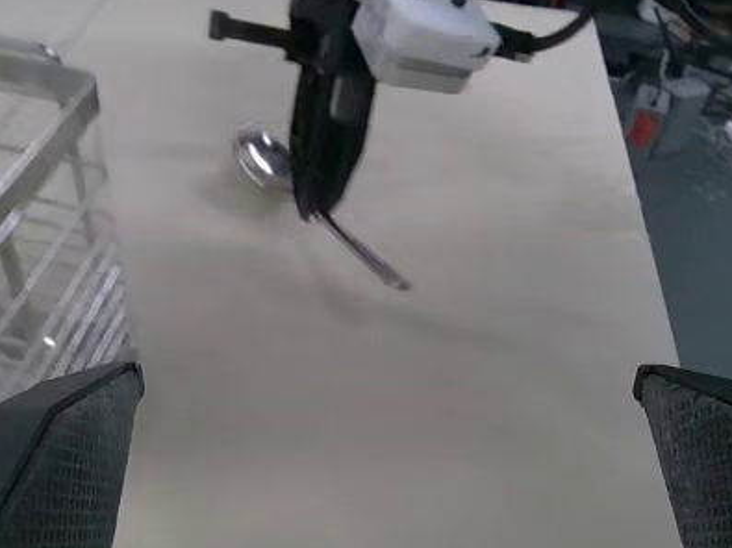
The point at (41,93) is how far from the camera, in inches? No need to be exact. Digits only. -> 9
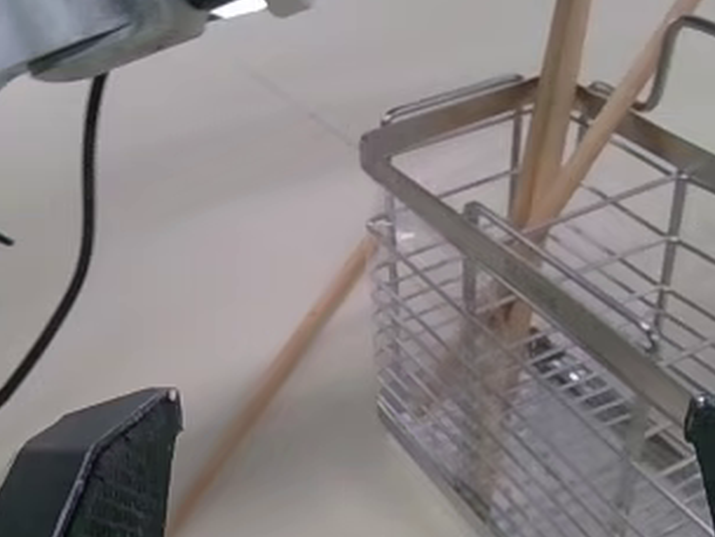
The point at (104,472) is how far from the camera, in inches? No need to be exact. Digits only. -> 3
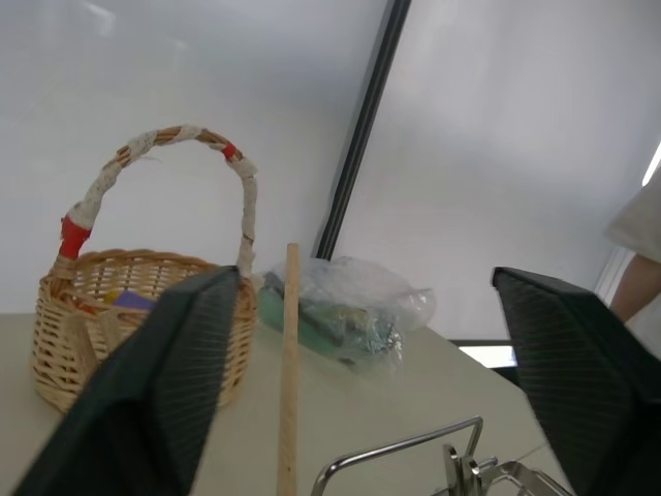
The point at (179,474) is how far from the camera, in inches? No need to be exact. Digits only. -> 3
